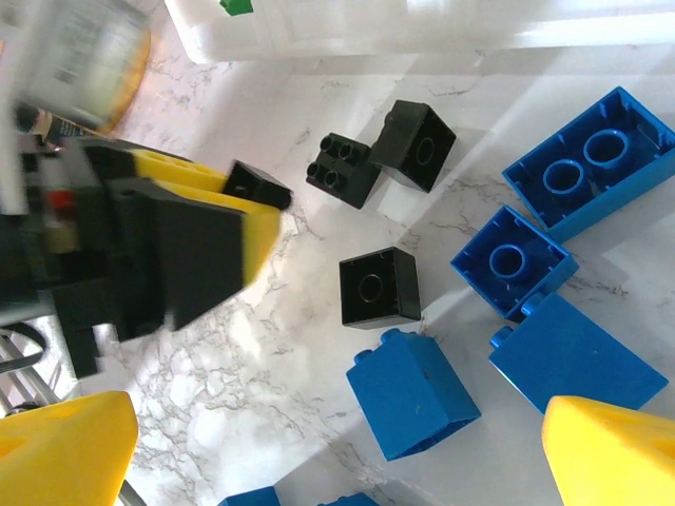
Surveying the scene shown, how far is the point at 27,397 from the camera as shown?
0.47 metres

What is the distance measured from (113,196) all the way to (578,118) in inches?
6.63

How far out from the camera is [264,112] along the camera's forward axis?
0.31 meters

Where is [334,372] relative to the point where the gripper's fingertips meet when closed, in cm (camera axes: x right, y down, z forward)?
(-0.2, 2.5, 12.5)

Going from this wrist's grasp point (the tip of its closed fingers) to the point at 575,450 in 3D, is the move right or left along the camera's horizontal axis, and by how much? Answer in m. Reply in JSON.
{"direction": "right", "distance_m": 0.047}

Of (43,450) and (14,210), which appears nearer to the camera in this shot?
(43,450)

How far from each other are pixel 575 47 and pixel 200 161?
28.1 centimetres

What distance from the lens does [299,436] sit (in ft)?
0.73

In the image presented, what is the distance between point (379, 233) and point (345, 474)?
0.398 feet

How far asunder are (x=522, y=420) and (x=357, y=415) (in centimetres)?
7.8

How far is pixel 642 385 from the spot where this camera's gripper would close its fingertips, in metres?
0.09

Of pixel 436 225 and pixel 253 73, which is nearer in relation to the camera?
pixel 436 225

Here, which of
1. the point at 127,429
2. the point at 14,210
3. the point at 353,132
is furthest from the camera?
the point at 353,132

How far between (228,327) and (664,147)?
247 millimetres

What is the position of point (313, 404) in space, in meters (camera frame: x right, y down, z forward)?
(-0.013, 0.079, 0.222)

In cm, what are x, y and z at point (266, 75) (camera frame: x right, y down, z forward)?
(-5.5, -14.2, 32.3)

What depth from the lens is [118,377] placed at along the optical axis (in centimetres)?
35.5

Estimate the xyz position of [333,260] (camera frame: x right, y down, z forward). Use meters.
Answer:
(-0.002, 0.002, 0.236)

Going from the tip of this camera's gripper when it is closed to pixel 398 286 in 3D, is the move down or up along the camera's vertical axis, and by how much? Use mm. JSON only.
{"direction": "up", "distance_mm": 23}

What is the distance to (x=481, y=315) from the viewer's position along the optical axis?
7.01 inches

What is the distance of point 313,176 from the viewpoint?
229mm

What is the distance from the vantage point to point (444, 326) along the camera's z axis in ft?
0.61

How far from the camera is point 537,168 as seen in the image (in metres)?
0.16

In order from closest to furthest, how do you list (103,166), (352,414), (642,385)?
(642,385)
(103,166)
(352,414)

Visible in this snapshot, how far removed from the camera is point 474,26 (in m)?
0.17

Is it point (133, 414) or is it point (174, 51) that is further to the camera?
point (174, 51)

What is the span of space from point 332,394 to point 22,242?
0.492ft
